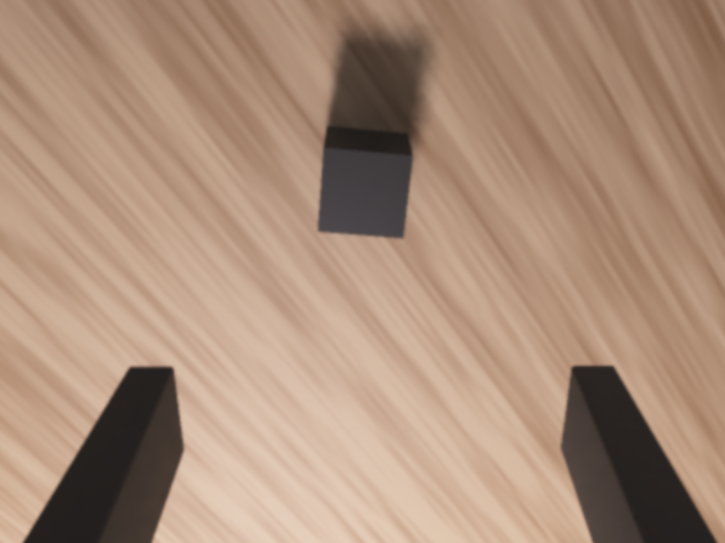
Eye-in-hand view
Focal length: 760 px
Of the cube located at (x=364, y=182) and the point at (x=43, y=490), the one in front from the camera's view is the cube located at (x=364, y=182).
As for the point at (x=505, y=486) and the point at (x=394, y=170), the farther away is the point at (x=505, y=486).
Compared with the point at (x=645, y=119), the point at (x=515, y=402) is farther from the lens by 1.8in.
Measured in 3D, the distance from the point at (x=505, y=486) to the cube located at (x=364, y=182) is 6.0in.
In this image, the depth of the point at (x=487, y=11) is roughly 9.1in.
